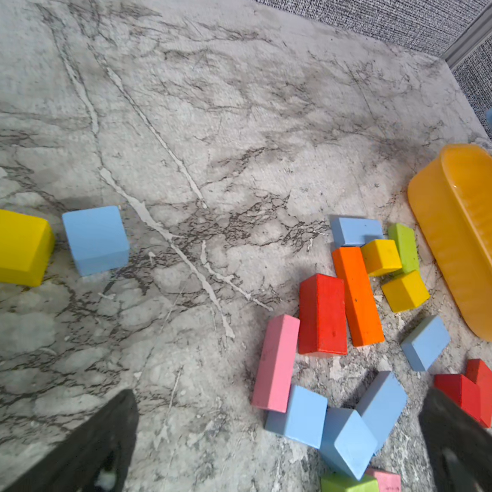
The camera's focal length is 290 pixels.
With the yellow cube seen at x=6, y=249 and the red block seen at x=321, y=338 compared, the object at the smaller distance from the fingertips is the red block.
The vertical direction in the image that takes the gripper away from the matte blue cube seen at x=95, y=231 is down.
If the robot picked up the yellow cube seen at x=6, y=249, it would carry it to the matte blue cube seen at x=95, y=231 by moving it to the right in the frame.
